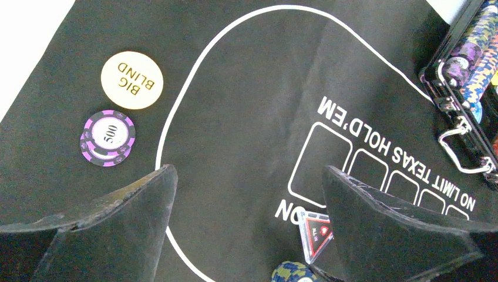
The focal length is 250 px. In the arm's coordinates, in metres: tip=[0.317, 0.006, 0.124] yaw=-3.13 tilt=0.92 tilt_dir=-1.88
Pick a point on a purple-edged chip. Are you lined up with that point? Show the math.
Purple-edged chip: pixel (109, 127)
Where the gripper would land, going straight down: (204, 155)
Error right in the image ≈ -0.084 m
Error up in the image ≈ 0.027 m
Image right, in the arm's axes = (cos(yaw), sin(yaw)) = (cos(-3.13), sin(-3.13)) = (-1.000, -0.012)
Image up, in the arm's axes = (-sin(yaw), cos(yaw)) = (0.012, -1.000)
Move = error right × image right + error up × image up = -0.084 × (-1.000, -0.012) + 0.027 × (0.012, -1.000) = (0.084, -0.026) m
Target = tip + move = (0.317, 0.006) + (0.084, -0.026) = (0.401, -0.020) m
Length of the move = √(0.084² + (-0.026)²) = 0.088 m
Lined up (within 0.02 m)? 0.088 ≥ 0.02, so no
